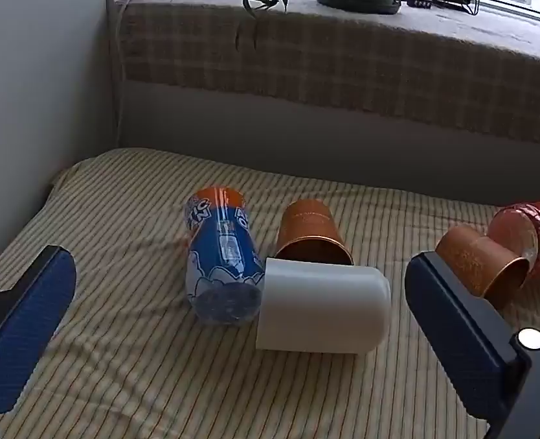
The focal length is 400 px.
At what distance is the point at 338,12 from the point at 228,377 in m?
0.49

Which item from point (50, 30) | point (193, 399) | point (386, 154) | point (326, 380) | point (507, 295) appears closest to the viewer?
point (193, 399)

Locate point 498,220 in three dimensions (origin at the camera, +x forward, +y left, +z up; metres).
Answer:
(0.373, -0.240, -0.012)

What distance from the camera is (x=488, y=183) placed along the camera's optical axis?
0.57 m

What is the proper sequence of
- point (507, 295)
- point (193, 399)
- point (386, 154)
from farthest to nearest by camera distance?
point (386, 154) → point (507, 295) → point (193, 399)

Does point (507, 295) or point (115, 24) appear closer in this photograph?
point (507, 295)

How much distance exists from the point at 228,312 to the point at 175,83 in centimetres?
40.0

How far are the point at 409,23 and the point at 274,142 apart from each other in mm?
273

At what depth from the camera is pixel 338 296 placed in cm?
27.8

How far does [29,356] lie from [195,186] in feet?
1.34

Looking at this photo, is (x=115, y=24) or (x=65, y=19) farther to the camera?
(x=115, y=24)

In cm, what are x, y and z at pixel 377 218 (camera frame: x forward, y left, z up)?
(45.6, -12.5, -0.1)

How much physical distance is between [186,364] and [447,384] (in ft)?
0.69

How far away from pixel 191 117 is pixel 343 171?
25.1cm

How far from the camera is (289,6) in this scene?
0.51 m

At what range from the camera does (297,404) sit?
27.5 centimetres

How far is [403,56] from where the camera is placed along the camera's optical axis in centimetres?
48.9

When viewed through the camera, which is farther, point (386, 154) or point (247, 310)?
point (386, 154)

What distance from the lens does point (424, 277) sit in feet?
0.31

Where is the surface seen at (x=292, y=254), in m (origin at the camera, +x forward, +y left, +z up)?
(0.328, -0.018, -0.029)

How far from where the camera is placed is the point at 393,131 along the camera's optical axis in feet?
1.82

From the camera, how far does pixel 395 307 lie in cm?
35.4

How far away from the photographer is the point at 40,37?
40.1cm
